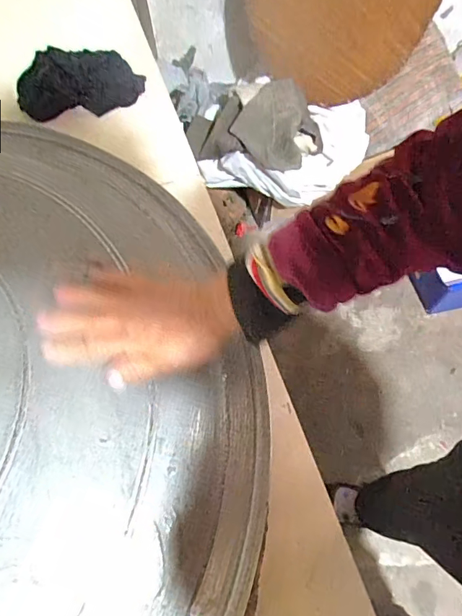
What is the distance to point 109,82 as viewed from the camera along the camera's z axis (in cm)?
69.1

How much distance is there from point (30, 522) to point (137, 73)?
66.3 centimetres

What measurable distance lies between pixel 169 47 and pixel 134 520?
1.142 meters

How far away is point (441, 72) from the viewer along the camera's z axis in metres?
1.242

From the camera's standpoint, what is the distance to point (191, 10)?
42.42 inches

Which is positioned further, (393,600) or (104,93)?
(393,600)

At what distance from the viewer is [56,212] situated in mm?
475

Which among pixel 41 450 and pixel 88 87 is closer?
pixel 41 450

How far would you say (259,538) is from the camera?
0.372 m

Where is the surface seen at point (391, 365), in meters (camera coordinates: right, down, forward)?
(0.427, 0.155, 1.198)

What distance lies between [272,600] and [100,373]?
0.848 ft

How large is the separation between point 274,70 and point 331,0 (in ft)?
0.789

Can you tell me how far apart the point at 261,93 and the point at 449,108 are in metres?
0.588

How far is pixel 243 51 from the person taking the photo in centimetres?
120.5

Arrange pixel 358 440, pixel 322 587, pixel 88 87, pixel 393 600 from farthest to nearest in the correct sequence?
1. pixel 358 440
2. pixel 393 600
3. pixel 88 87
4. pixel 322 587

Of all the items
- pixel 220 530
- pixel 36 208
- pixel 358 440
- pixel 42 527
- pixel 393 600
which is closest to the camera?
pixel 42 527

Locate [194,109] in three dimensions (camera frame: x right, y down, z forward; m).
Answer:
(-0.090, -0.484, 1.094)

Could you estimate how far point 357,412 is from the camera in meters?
1.140

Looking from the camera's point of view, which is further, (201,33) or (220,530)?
(201,33)

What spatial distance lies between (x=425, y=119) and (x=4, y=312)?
131.9cm

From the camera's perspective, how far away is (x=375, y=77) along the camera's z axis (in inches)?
47.92

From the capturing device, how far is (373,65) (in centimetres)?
119.0

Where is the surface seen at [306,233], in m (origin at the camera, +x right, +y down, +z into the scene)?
(0.055, -0.054, 0.326)
